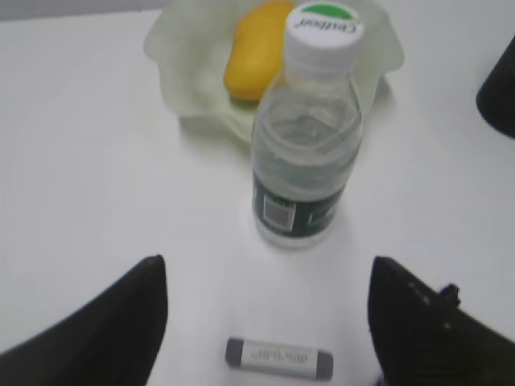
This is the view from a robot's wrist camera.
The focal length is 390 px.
the mango seen at 254,63 camera distance (meters):
0.32
fingertip proximity the bottle seen at 306,133 or the eraser seen at 304,362:
bottle
the mango seen at 254,63 alignment move from the tool axis (meters; count right and up as positive):
-0.01, +0.05
